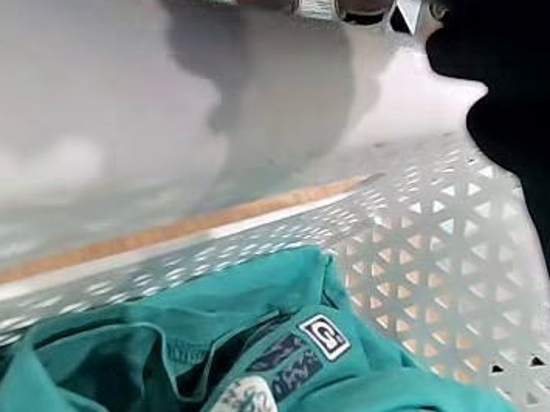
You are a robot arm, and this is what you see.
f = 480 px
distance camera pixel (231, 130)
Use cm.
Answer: 8.1
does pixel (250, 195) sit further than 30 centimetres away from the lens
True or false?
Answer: false
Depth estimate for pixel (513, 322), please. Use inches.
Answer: 8.6
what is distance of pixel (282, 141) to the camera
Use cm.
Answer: 9.1
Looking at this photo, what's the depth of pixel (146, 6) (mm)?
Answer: 69
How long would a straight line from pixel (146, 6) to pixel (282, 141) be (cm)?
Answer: 3.3
